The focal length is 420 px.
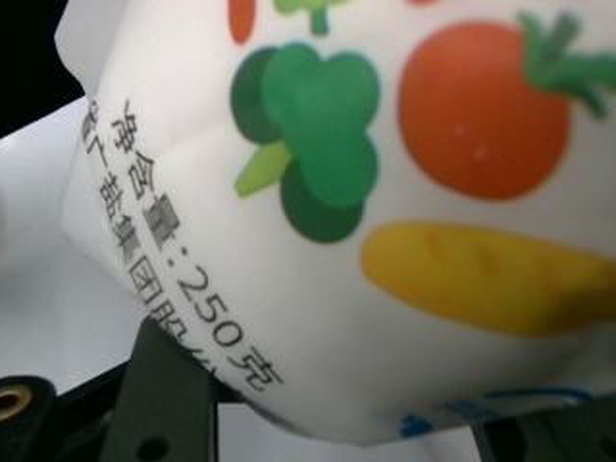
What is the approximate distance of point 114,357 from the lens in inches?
6.26

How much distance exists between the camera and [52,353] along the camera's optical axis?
16.8 cm

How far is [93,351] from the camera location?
0.164 metres

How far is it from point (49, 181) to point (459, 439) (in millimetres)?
270

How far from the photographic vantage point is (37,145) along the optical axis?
0.991 ft

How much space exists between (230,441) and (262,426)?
11 mm

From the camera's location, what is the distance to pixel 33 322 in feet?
0.598

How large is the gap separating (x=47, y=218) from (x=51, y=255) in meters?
0.035

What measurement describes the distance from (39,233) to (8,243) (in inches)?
0.81

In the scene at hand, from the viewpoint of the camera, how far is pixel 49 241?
22.0cm

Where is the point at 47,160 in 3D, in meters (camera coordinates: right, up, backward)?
(-0.181, 0.049, -0.281)

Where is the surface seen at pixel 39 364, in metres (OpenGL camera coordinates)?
(-0.110, -0.055, -0.166)

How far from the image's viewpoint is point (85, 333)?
0.170 m

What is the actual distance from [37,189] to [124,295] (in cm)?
13.5

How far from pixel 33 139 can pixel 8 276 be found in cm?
14.9

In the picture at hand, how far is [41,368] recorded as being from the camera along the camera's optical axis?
0.164 m

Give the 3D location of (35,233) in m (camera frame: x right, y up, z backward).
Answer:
(-0.153, -0.002, -0.227)

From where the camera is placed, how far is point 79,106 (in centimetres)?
32.9
